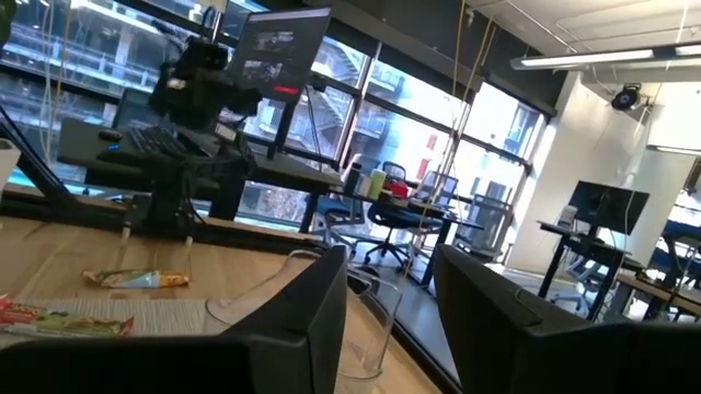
Q1. closer one? the spot at pixel (605, 128) / the spot at pixel (669, 31)
[A] the spot at pixel (669, 31)
[B] the spot at pixel (605, 128)
A1. A

Q2. closer one? the spot at pixel (218, 189) / the spot at pixel (623, 252)
[A] the spot at pixel (623, 252)
[B] the spot at pixel (218, 189)
A2. B

Q3. closer one? the spot at pixel (71, 103) / the spot at pixel (80, 155)
[A] the spot at pixel (80, 155)
[B] the spot at pixel (71, 103)
A3. A

Q4. Tell me how far into the scene the spot at pixel (410, 50) sits, measured from the camera.
[A] 3.71 m
[B] 10.27 m
[C] 6.17 m
A4. A

